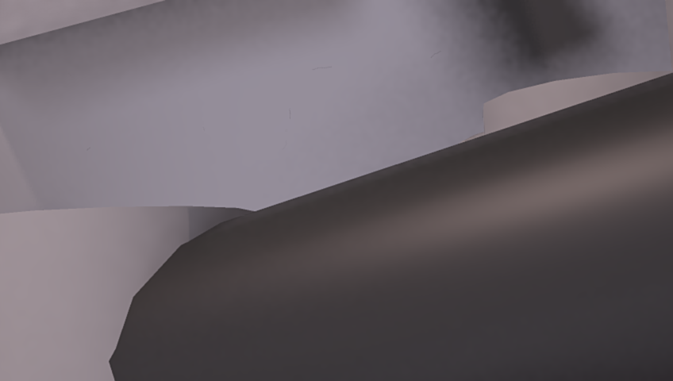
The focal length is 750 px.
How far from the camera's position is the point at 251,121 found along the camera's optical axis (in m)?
0.536

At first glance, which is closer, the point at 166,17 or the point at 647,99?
the point at 647,99

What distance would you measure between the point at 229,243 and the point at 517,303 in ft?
0.300

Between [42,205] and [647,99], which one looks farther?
[42,205]

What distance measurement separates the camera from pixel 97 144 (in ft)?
1.739

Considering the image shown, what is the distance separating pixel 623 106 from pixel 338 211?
8.0 cm

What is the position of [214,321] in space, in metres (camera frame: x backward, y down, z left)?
(-0.214, 0.037, 0.035)

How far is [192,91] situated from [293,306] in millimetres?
361

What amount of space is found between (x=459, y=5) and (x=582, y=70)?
0.335 feet

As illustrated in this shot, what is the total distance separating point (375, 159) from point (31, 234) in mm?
333

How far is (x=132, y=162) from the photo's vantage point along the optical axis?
530 millimetres

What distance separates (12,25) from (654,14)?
46.0 cm

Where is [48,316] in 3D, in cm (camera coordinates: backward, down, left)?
(-22.8, 3.8, 8.8)

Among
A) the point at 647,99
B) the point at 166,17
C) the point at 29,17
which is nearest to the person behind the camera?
the point at 647,99

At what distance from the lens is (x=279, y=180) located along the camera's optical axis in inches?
21.00

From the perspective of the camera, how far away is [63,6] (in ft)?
1.648

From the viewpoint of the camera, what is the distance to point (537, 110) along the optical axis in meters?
0.328

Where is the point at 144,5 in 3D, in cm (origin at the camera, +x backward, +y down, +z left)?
(-54.0, -13.4, 13.9)

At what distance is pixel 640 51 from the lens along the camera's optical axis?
55.4 cm

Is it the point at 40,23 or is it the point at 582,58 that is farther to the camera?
the point at 582,58

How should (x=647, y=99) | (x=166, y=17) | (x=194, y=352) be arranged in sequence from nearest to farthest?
(x=647, y=99)
(x=194, y=352)
(x=166, y=17)

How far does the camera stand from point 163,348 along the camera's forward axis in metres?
0.219

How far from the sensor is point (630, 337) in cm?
17.1
